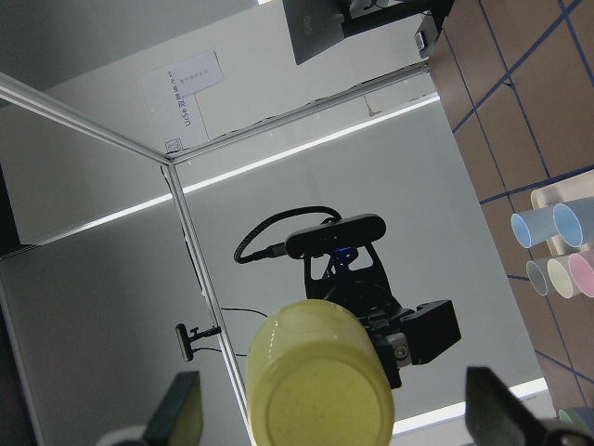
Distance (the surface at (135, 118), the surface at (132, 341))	133.3 cm.
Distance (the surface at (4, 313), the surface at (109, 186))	102.2 cm.
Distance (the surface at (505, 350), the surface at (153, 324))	193.6 cm.
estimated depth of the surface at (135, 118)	261.8 cm.
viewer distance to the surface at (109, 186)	257.8 cm.
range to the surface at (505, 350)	222.1 cm.
